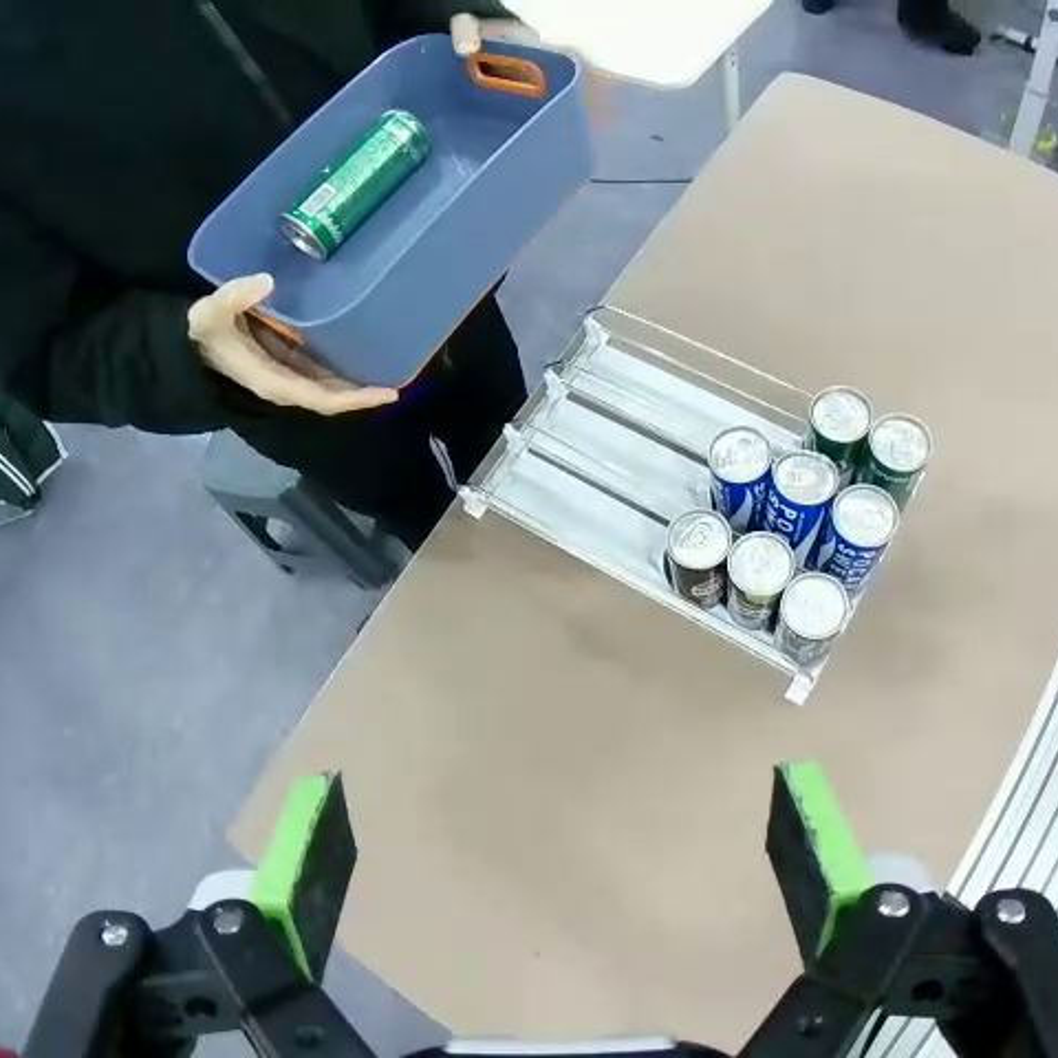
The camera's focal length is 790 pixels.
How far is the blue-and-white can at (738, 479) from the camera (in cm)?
61.8
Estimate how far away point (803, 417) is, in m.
0.76
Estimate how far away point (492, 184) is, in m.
0.48
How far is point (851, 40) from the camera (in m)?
2.21
